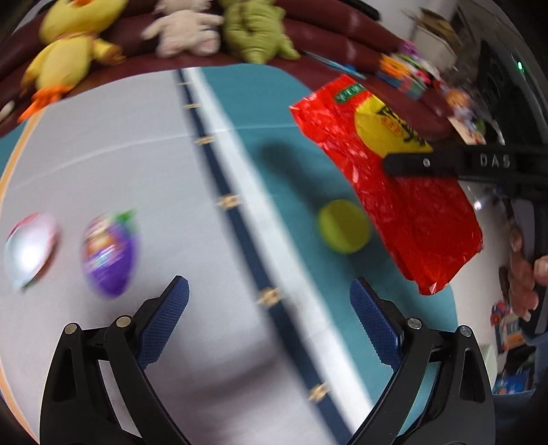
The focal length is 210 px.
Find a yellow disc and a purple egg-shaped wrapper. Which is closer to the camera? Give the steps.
Yellow disc: pixel (344, 226), depth ≈ 19.1 cm
Purple egg-shaped wrapper: pixel (110, 253), depth ≈ 11.7 cm
Comparison: 11.7 < 19.1
Closer to the camera: purple egg-shaped wrapper
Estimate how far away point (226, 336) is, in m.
0.130
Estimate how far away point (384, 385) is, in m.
0.126
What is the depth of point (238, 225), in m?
0.178
